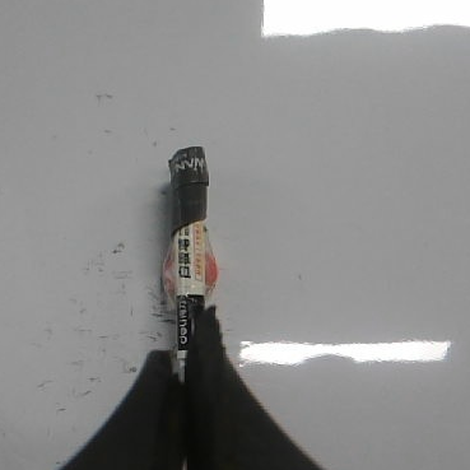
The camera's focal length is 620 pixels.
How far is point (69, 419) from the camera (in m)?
0.331
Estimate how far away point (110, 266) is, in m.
0.349
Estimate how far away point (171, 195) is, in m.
0.357
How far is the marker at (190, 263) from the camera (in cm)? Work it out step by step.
Physical size ≈ 2.7 cm
Opposite edges: (164, 263), (215, 263)
Size in the image = 215 - 164 = 51 px
Depth = focal length * physical size / size in the image = 620 * 2.7 / 51 = 32.8 cm
